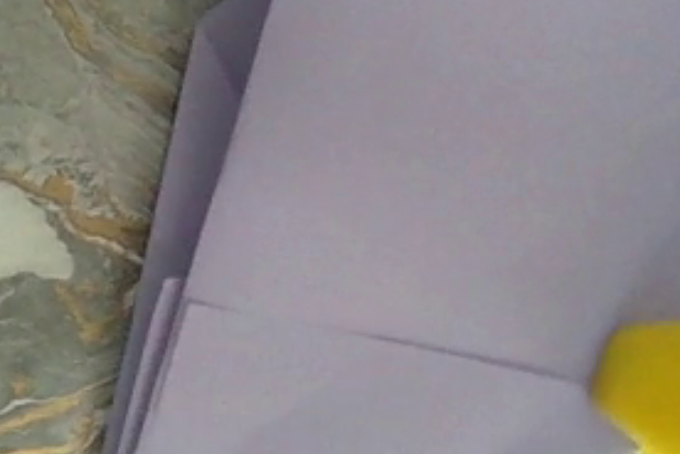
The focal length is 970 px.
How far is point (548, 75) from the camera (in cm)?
17.4
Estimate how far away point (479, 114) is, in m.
0.17
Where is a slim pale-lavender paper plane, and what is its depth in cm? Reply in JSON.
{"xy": [461, 141], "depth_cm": 16.8}
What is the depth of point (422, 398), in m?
0.17
